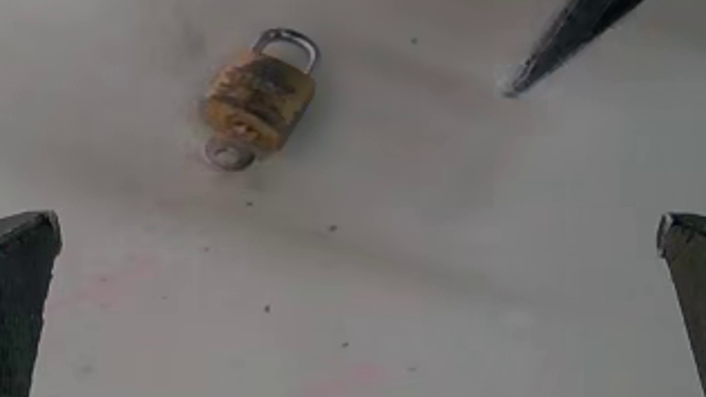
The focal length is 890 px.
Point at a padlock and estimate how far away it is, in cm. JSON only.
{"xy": [258, 101], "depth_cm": 22.2}
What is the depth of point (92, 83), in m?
0.222
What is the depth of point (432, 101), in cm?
24.3
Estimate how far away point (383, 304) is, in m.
0.196
